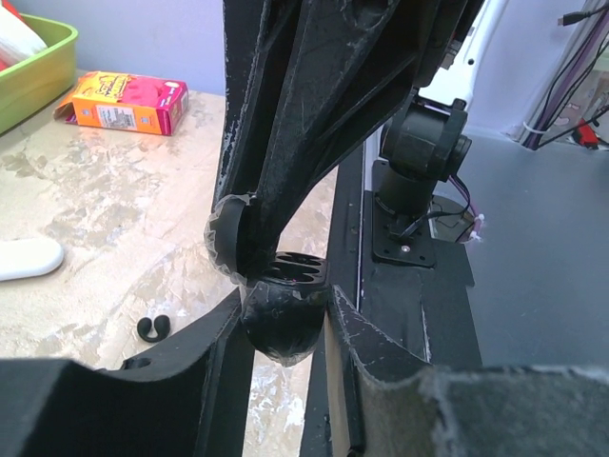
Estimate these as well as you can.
Prompt: Check if the spot at (325, 124) is closer to camera than the spot at (57, 254). (Y/N)
Response: Y

Prompt: what is distance of the white case at pixel (27, 257) to the camera
Response: 12.9 inches

Prompt: Could you figure out which of the spot at (290, 87) and the spot at (534, 83) is farther away?
Response: the spot at (534, 83)

Prompt: How far from the camera would you say the spot at (525, 268) is?
Response: 16.9 inches

Prompt: How far does the spot at (514, 153) lie from the point of view of this shot?
Response: 24.8 inches

Prompt: Could you estimate how far the spot at (100, 222) is from the camera?
Response: 15.7 inches

